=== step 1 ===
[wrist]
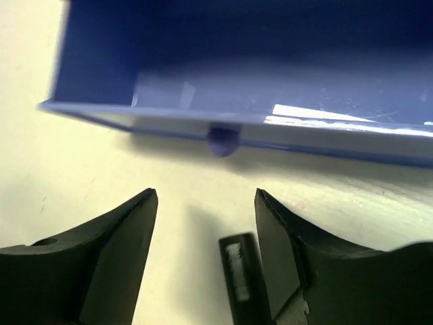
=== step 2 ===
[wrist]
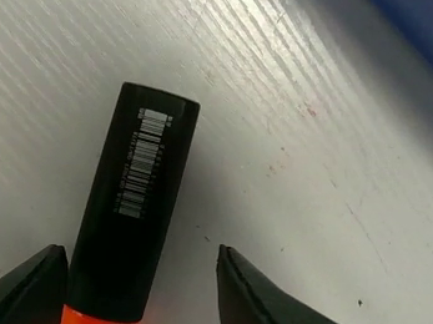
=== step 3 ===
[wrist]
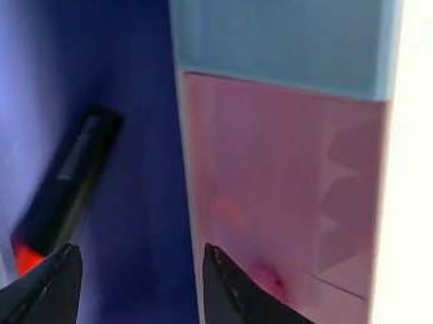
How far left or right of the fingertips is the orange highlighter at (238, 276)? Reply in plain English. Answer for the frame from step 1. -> Estimate: 2.0 centimetres right.
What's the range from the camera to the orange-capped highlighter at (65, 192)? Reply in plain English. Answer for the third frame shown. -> 23.4 centimetres or so.
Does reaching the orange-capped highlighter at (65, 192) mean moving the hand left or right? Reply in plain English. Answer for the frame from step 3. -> Left, no doubt.
